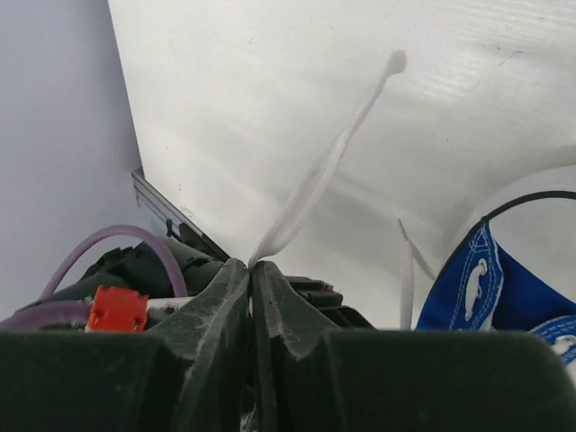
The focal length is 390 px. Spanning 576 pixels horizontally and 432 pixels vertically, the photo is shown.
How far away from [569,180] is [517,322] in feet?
0.274

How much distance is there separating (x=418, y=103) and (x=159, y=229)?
0.634 m

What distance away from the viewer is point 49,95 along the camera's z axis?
0.583 meters

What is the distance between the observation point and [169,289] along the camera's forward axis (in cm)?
23.6

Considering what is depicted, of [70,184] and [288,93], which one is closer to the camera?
[288,93]

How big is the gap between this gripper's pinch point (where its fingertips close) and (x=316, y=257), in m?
0.274

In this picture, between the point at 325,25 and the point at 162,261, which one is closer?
the point at 162,261

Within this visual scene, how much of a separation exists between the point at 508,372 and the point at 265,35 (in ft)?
1.141

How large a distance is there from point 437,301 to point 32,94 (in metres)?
0.627

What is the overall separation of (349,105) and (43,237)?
0.651 metres

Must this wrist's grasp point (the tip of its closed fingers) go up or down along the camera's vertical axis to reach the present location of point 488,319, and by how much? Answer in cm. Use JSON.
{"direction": "down", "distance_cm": 4.3}

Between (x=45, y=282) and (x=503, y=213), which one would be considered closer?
(x=503, y=213)

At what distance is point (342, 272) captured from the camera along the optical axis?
0.394m

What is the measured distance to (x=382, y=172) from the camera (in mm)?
304

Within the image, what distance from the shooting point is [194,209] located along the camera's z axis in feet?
2.016

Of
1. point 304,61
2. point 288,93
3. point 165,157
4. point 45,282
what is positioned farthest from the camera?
point 45,282

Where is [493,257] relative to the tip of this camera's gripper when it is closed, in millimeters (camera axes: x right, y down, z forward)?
(127, 5, 73)

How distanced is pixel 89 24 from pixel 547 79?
0.621 m

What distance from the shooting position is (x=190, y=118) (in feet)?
1.638

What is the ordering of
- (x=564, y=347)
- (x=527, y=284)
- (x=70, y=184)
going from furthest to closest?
1. (x=70, y=184)
2. (x=527, y=284)
3. (x=564, y=347)

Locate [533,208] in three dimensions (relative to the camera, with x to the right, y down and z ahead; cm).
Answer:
(12.0, -0.4, 19.9)

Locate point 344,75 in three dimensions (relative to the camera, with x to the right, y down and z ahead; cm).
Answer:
(4.1, -10.5, 29.1)

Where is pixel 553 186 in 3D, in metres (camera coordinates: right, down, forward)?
(0.125, -0.014, 0.192)

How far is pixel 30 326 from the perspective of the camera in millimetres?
184

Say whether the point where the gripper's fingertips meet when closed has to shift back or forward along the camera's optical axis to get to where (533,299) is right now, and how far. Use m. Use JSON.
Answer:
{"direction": "forward", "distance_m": 0.064}

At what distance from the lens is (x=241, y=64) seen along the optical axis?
14.74 inches

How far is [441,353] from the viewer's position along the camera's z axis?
34 millimetres
